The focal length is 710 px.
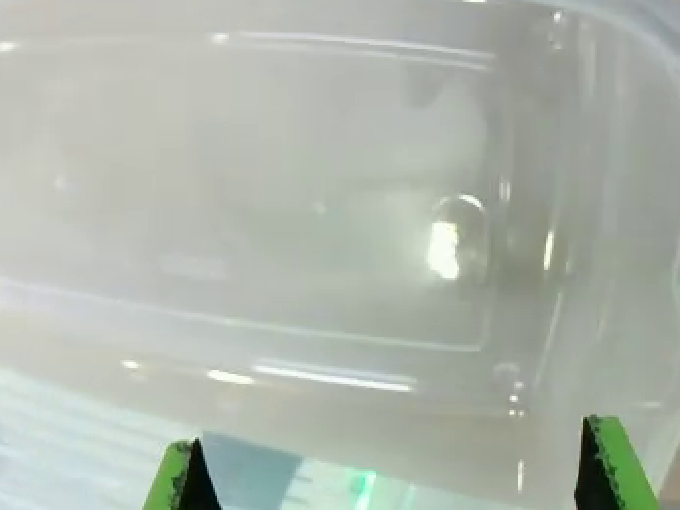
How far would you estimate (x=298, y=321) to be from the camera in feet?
0.897

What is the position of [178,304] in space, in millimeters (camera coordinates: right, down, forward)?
(-65, 20, 284)

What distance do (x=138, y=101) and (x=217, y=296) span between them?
0.082 metres

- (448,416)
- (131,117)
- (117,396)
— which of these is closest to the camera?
(131,117)

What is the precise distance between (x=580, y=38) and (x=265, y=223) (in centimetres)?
12.4

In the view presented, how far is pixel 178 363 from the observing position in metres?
0.303

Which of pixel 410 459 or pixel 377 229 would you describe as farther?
pixel 410 459

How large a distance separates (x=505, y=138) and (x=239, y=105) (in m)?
0.086

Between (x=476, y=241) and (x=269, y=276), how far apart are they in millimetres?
79

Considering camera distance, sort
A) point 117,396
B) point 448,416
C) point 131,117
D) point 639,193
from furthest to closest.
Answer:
point 117,396, point 448,416, point 131,117, point 639,193

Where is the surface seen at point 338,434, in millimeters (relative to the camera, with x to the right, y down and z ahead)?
(-1, 76, 299)

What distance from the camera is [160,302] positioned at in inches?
11.27

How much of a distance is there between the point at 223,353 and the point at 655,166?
0.184 m

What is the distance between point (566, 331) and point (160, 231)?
155mm

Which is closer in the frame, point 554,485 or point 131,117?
point 131,117

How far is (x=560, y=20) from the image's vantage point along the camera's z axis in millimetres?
189

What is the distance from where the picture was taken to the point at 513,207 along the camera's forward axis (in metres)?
0.225

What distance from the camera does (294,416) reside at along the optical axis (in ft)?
0.984

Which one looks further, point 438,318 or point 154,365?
point 154,365

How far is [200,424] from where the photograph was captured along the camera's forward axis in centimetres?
31.2

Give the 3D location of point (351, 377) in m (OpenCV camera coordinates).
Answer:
(0.005, 0.049, 0.282)

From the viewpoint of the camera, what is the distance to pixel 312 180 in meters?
0.238

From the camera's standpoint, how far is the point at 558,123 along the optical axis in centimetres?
20.6
